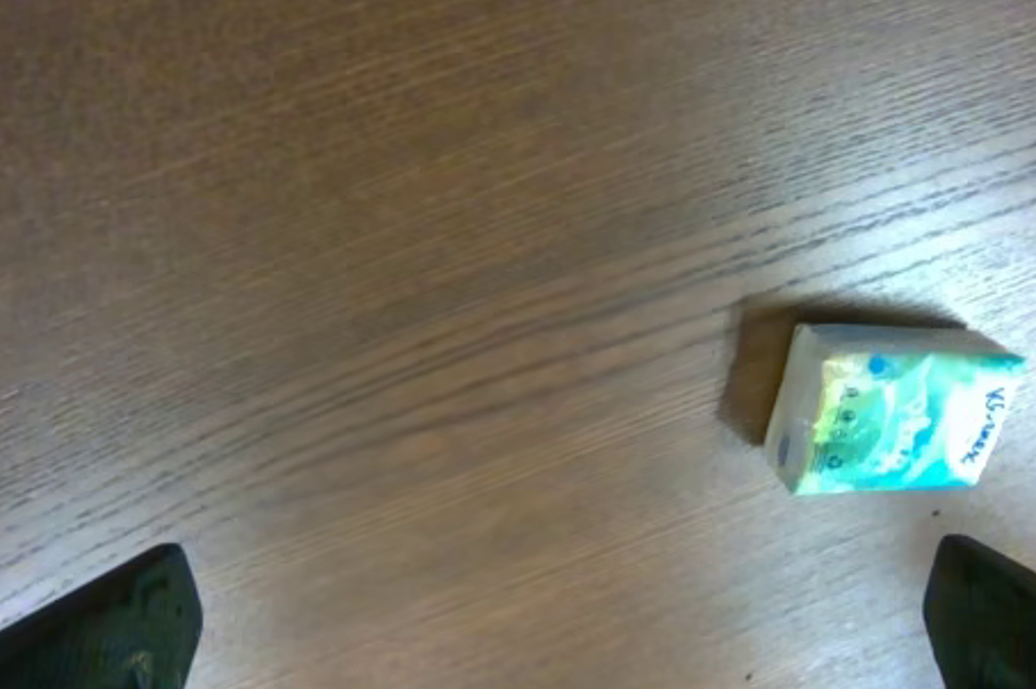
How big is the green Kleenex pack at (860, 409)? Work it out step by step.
Actual size ≈ 7.6 cm
Endpoints: (774, 409), (1007, 409)
Size in the image = 1007 - 774 = 233 px
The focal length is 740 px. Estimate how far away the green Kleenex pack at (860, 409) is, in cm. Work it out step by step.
Depth = focal length · actual size / size in the image = 740 · 7.6 / 233 = 24.1 cm
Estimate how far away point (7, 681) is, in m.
0.064
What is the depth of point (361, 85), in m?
0.187
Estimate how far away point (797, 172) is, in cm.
22.3
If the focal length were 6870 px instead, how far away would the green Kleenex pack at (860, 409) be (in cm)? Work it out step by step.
Depth = focal length · actual size / size in the image = 6870 · 7.6 / 233 = 224.1 cm
